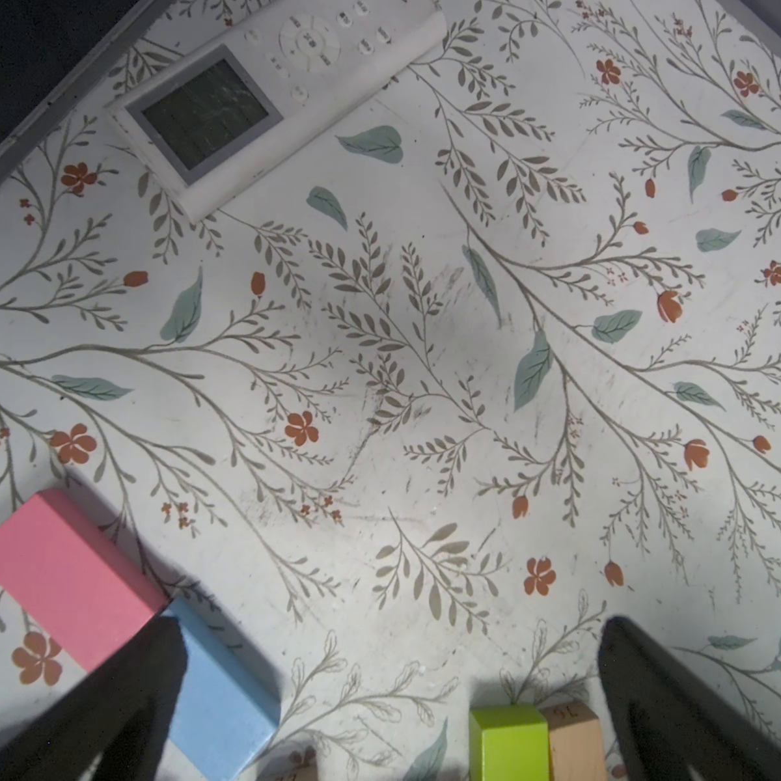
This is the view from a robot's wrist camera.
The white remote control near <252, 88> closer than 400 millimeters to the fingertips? yes
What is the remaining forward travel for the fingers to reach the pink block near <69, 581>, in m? 0.049 meters
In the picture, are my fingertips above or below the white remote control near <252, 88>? below
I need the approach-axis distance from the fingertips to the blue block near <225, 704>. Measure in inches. 1.3 inches
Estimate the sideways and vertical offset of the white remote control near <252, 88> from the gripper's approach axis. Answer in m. left 0.059 meters, then up 0.111 meters
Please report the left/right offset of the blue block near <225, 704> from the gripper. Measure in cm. left 6.1 centimeters
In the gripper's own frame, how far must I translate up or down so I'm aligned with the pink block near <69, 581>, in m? down 0.041 meters
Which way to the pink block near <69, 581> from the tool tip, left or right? left
